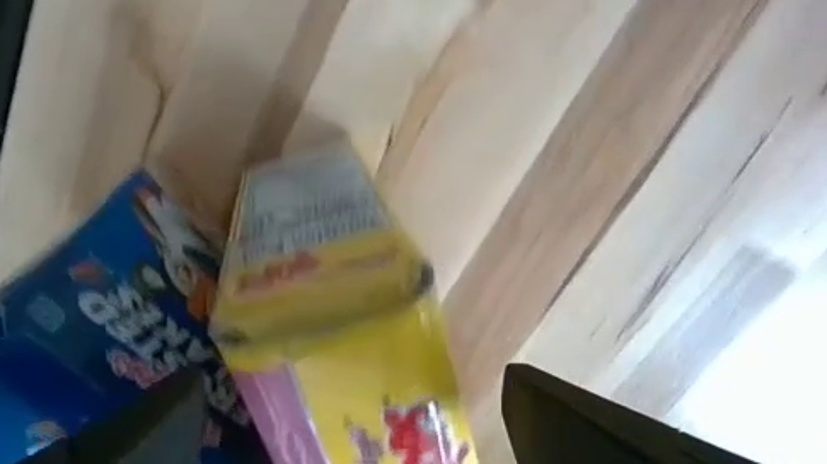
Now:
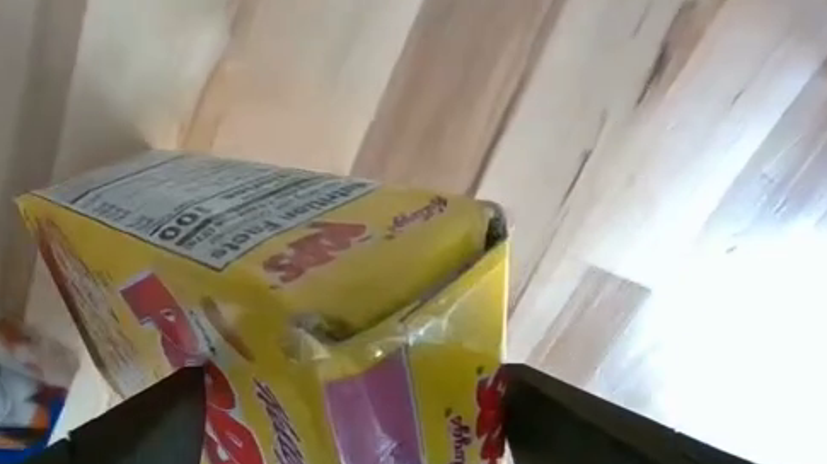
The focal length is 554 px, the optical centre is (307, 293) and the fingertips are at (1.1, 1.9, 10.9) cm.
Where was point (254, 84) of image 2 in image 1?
[486, 50]
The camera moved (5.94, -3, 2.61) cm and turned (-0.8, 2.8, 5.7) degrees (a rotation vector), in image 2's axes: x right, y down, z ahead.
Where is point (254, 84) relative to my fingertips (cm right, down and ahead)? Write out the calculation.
In image 1: (486, 50)
Lens distortion: small
With the camera's turn undone = (486, 50) rotated by (0.8, -2.8, -5.7) degrees = (433, 29)
Shift in x = 433 - 254 = 179 px
Pixels from centre = 433 - 307 = 126 px
Depth = (focal length * move right - pixels from centre * move ahead) / shift = (554 * 5.94 - 126 * 2.61) / 179 = (3290.76 - 328.86) / 179 = 2961.9 / 179 = 16.5 cm
Right of the camera = (x - centre x) * depth / focal length = (254 - 307) * 16.5 / 554 = -1.6 cm
Down from the camera = (y - centre y) * depth / focal length = (84 - 293) * 16.5 / 554 = -6.2 cm
Offset = (right, down, depth) - fingertips = (-1.6, -6.2, 16.5) - (1.1, 1.9, 10.9) = (-2.7, -8.1, 5.6) cm
Would closing now pinch that exact spot? no
